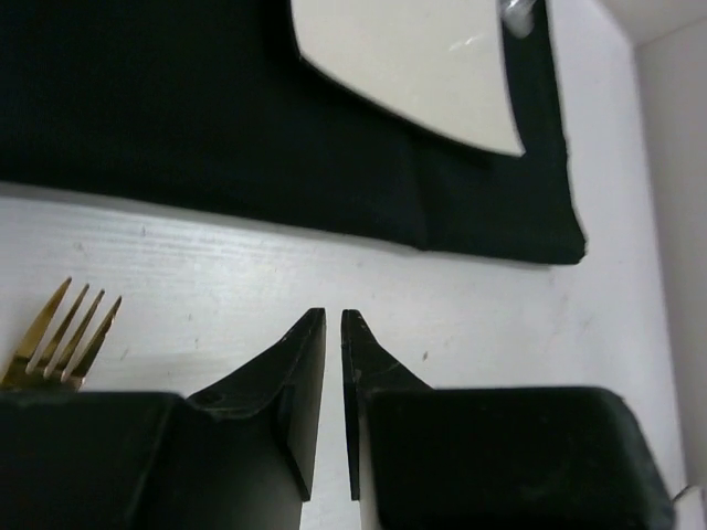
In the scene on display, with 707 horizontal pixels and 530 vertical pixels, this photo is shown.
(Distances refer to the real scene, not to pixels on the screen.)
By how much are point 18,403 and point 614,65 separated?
81.5 centimetres

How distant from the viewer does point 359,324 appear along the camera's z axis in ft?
0.417

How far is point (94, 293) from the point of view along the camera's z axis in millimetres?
166

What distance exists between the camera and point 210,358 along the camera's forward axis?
0.632 ft

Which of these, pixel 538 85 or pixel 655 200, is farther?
pixel 655 200

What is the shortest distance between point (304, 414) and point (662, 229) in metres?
0.794

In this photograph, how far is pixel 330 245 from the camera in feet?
0.804

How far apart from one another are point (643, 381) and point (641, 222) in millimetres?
236

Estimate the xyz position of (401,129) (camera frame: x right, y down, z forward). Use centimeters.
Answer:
(2.9, -9.2, 28.0)

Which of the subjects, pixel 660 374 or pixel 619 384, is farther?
pixel 660 374

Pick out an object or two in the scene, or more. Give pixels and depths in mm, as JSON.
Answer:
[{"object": "fork", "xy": [61, 331], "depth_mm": 156}, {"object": "matte white flat tabletop", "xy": [221, 265], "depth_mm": 201}]

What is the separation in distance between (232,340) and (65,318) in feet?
0.220

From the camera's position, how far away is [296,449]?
0.089m

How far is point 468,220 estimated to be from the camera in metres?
0.313

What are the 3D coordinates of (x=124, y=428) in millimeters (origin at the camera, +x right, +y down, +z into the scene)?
(-17, 12, 32)

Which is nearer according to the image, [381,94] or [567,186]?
[381,94]

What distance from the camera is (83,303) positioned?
163 millimetres

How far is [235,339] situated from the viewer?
0.202 m
